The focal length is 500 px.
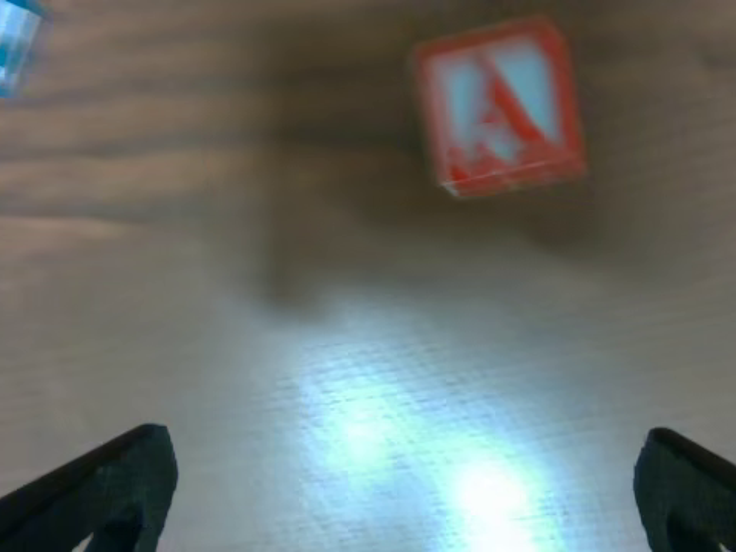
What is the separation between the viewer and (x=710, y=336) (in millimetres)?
135

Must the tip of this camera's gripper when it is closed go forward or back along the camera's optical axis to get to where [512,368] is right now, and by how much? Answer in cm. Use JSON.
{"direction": "forward", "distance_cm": 4.9}

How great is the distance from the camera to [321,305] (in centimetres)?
14.8

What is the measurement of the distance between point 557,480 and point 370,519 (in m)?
0.060

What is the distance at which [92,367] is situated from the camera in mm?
162

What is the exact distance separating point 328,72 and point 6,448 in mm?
161

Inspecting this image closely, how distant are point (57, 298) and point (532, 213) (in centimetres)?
14.5

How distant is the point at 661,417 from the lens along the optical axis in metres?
0.141

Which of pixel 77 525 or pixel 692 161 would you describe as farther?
pixel 692 161

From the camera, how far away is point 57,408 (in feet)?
0.546

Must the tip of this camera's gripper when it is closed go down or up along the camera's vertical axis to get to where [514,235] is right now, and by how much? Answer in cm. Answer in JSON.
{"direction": "up", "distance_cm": 4.5}

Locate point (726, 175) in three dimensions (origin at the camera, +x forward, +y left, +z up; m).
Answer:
(0.127, -0.096, 0.027)

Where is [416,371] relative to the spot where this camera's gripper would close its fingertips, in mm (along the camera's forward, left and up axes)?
(53, -9, 5)

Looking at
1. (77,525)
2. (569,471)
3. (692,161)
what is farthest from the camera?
(569,471)

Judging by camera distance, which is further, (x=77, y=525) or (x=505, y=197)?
(x=505, y=197)

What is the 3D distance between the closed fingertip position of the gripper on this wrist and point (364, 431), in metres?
0.061

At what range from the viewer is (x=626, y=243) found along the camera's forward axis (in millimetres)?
134

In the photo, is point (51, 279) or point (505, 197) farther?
point (51, 279)

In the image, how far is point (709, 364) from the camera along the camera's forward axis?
0.448 ft

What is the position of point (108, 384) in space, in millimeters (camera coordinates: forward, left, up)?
(162, 82, -34)

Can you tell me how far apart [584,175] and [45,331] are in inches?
6.65

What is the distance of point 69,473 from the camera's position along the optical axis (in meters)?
0.074

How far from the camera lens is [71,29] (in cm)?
14.3

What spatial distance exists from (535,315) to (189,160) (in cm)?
10.9

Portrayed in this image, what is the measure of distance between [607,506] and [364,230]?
11.3 cm

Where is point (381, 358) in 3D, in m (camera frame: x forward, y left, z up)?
(0.149, -0.004, -0.024)

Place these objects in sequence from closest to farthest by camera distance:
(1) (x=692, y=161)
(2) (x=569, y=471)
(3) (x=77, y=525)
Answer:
(3) (x=77, y=525) → (1) (x=692, y=161) → (2) (x=569, y=471)
